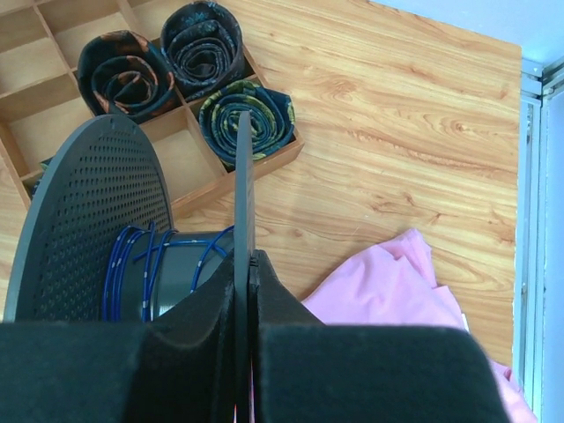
depth of point (358,233)
Reply in plain English.
=> Roughly 428 mm.
how far apart point (398,107) and point (181,261)
Reply in plain English.
=> About 394 mm, straight-line.
Which is further off, point (181,261) or point (387,208)? Reply in plain English.
=> Point (387,208) is more distant.
What is the range offset of point (472,28) behind point (351,197)? Reply in plain English.
=> It's 89 mm farther away.
When you look at this photo, can you tell me which of the two, point (213,41) or point (398,107), is positioned farther away from the camera that took it? Reply in plain English.
=> Point (398,107).
